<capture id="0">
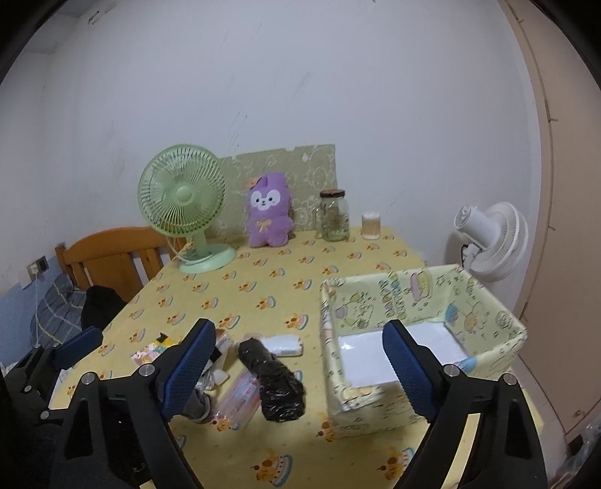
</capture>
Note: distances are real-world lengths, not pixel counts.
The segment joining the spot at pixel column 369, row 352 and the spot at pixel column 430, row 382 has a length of 8.9 inches.
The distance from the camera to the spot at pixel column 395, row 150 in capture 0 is 25.8 inches.
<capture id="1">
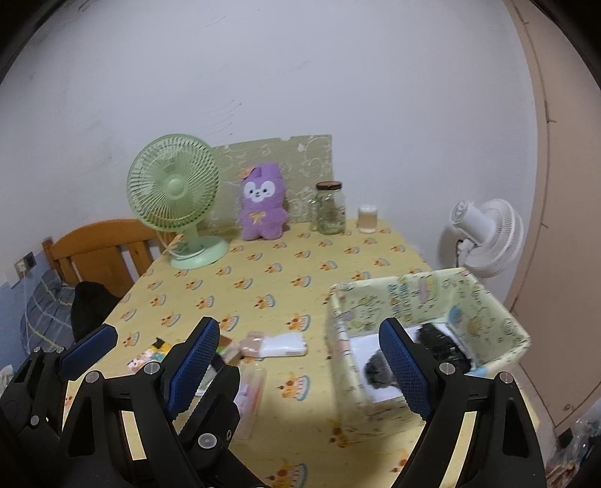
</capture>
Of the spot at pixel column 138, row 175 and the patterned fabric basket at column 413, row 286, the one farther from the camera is the spot at pixel column 138, row 175.
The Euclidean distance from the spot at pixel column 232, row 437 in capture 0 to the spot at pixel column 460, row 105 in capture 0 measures 42.2 inches.
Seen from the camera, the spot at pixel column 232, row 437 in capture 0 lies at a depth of 7.3 inches.
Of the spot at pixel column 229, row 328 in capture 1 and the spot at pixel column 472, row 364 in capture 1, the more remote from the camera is the spot at pixel column 229, row 328 in capture 1.
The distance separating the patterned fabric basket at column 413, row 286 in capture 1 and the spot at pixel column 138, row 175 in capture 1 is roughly 20.8 inches.
